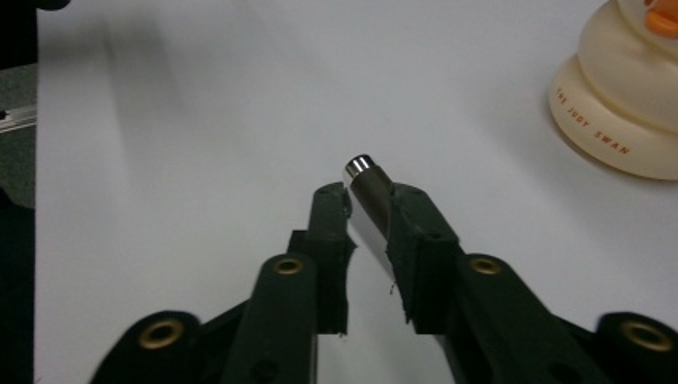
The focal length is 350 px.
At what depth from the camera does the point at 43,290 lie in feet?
0.51

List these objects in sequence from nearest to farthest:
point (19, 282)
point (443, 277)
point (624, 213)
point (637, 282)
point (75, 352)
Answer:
point (443, 277) < point (75, 352) < point (637, 282) < point (624, 213) < point (19, 282)

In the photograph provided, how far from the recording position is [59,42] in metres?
0.26

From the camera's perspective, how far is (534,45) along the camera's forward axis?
0.27 m

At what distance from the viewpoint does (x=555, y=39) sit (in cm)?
28.1

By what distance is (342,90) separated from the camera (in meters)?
0.24

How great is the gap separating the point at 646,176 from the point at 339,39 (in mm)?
219

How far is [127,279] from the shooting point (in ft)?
0.52

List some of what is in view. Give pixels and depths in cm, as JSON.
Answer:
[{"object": "cup", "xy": [624, 103], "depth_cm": 17.3}]

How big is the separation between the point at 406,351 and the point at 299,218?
0.08 meters

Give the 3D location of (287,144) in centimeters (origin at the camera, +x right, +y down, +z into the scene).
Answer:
(-3.1, -2.8, 20.8)

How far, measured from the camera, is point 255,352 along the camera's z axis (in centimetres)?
5.1

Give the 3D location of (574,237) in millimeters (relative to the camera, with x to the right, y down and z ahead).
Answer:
(119, 23, 174)

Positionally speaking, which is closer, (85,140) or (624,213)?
(624,213)

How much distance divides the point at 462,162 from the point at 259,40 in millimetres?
181

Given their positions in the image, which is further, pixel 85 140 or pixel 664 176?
pixel 85 140

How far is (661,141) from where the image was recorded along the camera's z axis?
17.2 centimetres

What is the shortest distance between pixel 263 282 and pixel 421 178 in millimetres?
144
